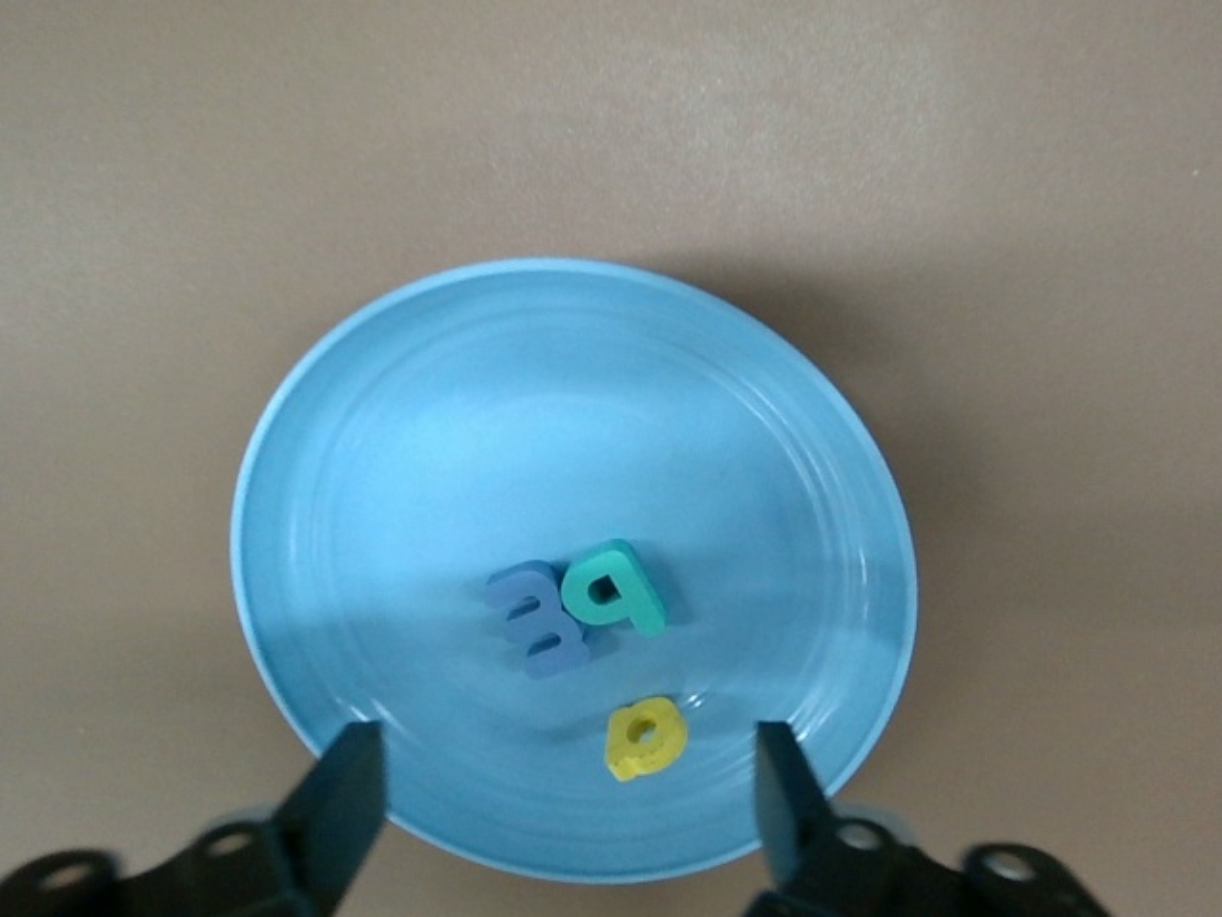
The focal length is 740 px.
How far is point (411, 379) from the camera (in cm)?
21.1
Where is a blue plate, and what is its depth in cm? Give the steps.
Pixel: (380, 438)
Edge pixels: (316, 345), (835, 793)
Size in pixels = sqrt((835 - 316)**2 + (793 - 345)**2) = 686 px
Physical size ~ 19.5 cm
Depth = focal length * physical size / size in pixels = 740 * 19.5 / 686 = 21.0 cm
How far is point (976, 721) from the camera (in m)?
0.232
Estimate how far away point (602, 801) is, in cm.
24.3
